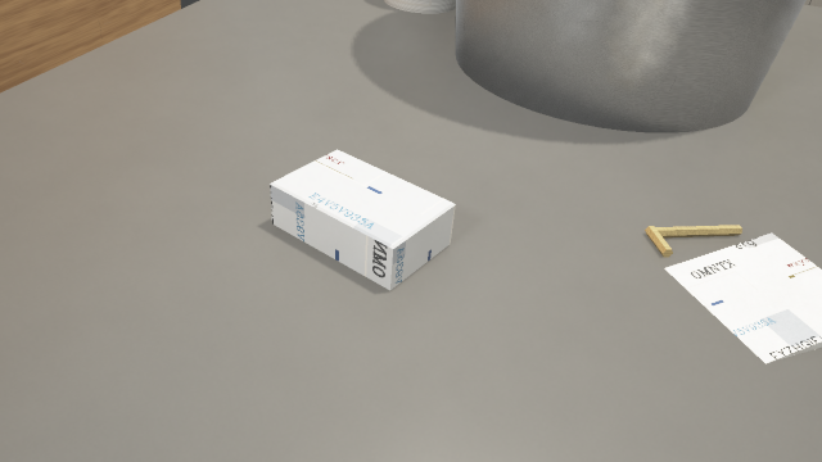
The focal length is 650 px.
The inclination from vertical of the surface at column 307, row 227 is 0°.
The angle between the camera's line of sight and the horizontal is 35°.
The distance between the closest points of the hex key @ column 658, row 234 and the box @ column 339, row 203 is 8.4 cm.
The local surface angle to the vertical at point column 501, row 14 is 6°.
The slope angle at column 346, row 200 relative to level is 0°.
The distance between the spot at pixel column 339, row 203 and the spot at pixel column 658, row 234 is 13.2 cm.
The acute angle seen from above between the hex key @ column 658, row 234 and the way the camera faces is 78°.
